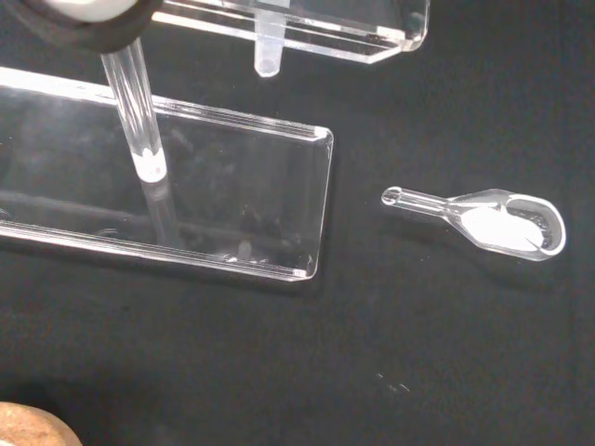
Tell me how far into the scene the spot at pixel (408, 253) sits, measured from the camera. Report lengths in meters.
0.327
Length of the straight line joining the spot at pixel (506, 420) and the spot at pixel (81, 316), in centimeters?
22.6
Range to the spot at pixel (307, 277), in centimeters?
31.3
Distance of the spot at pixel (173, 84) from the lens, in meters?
0.349
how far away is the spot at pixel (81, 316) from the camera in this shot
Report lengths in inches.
11.4
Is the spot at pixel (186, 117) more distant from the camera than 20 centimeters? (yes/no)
yes
